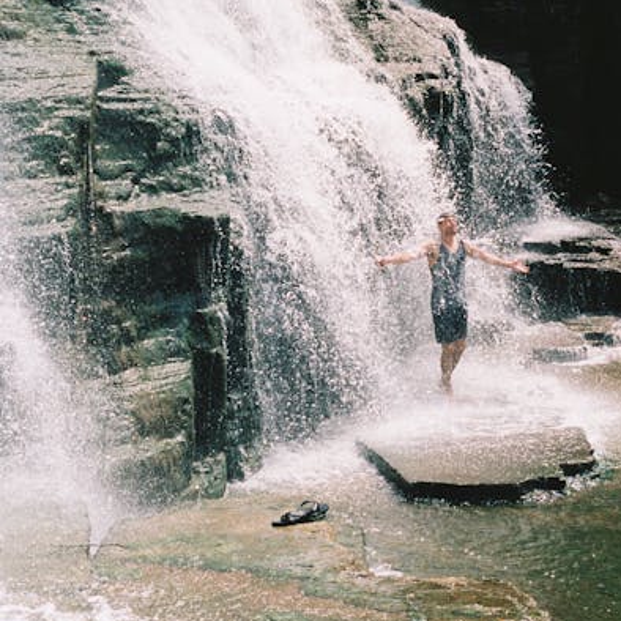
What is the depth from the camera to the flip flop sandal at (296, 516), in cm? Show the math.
Opposite edges: (272, 521), (328, 510)
True size parallel to the image plane ≈ 28.7 cm
Apparent size = √((328 - 272)² + (521 - 510)²) = 57 px
Focal length ≈ 1110 px
Distance = focal length · true size / apparent size = 1110 · 28.7 / 57 = 558.9 cm
